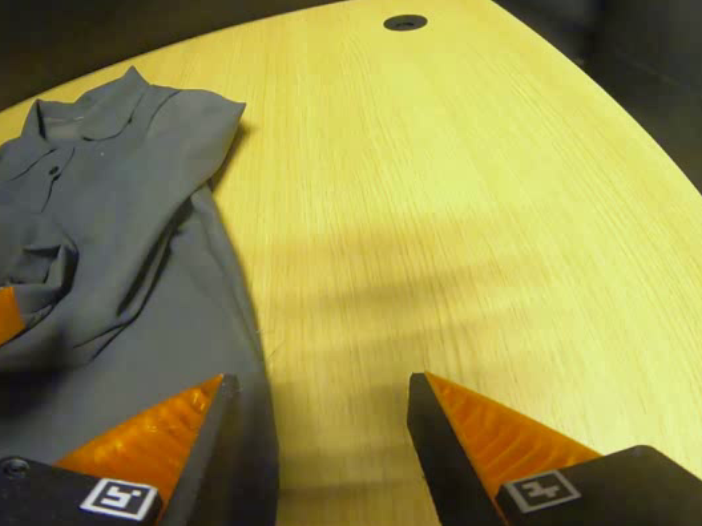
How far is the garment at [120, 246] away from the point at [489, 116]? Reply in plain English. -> The segment joining the garment at [120, 246] and the point at [489, 116] has a length of 0.304 m.
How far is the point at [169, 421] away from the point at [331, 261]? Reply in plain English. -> The segment joining the point at [169, 421] and the point at [331, 261] has a length of 0.167 m.
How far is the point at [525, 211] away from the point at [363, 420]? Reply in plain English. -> The segment joining the point at [525, 211] and the point at [363, 420] has a length of 0.171 m.
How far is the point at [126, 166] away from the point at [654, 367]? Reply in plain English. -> The segment joining the point at [126, 166] and the point at [654, 367] has a length of 0.398 m.
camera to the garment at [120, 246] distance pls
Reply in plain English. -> The garment at [120, 246] sits 0.259 m from the camera.
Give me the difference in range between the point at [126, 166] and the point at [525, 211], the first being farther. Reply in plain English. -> The offset in depth of the point at [126, 166] relative to the point at [525, 211] is 0.049 m.
